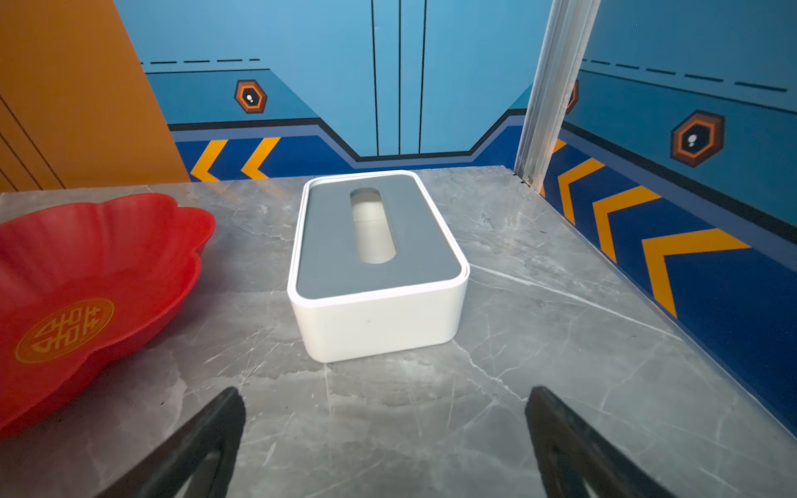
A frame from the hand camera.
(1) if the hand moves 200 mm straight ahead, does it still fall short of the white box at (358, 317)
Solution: No.
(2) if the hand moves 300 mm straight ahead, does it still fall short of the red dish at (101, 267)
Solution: No.
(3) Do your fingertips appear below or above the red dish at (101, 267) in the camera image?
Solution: Below.
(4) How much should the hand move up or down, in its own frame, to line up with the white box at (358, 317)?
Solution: Down: 36 mm.
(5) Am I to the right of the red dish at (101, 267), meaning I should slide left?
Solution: Yes.
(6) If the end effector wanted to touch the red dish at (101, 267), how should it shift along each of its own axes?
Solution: Left: 288 mm, down: 62 mm, forward: 182 mm.
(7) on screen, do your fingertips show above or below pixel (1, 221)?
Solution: Below.
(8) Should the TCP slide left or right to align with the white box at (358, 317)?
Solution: Left.
